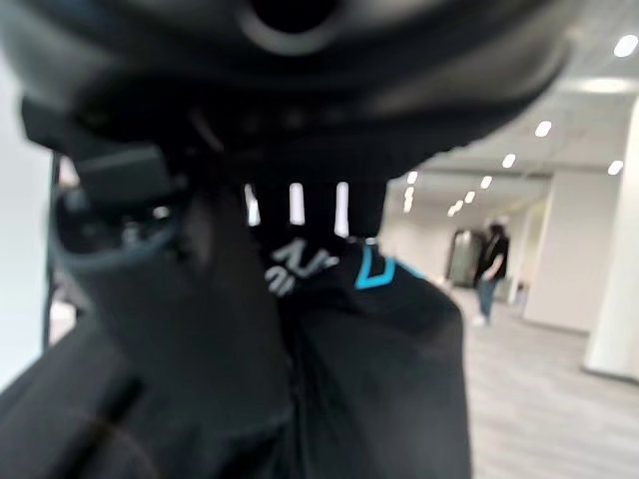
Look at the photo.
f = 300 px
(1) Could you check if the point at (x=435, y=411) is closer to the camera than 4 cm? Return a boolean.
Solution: False
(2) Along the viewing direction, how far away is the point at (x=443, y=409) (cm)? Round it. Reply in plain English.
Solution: That's 9 cm.
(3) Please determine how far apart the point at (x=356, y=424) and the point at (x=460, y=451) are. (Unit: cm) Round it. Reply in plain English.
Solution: Looks like 3 cm.
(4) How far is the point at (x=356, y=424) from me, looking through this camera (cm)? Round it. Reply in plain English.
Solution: 8 cm or so.
